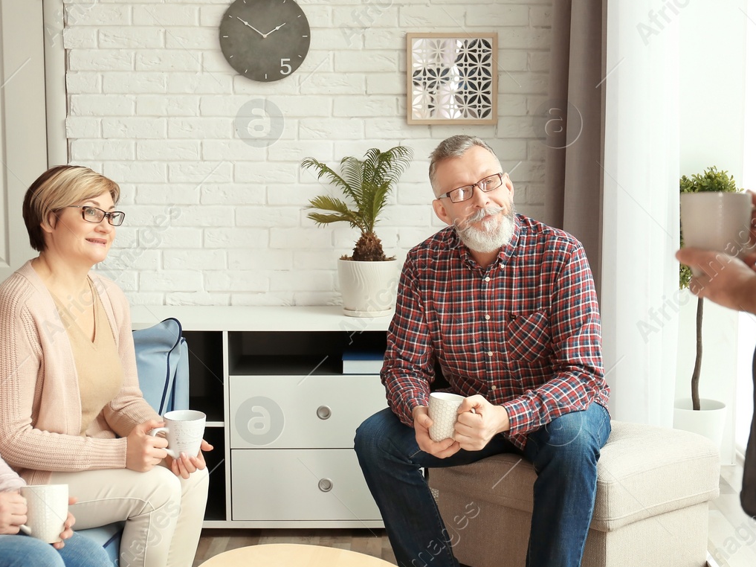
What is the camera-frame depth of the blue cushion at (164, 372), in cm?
237.1
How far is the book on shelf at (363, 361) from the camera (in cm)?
278.7
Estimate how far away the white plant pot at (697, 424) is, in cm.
277.3
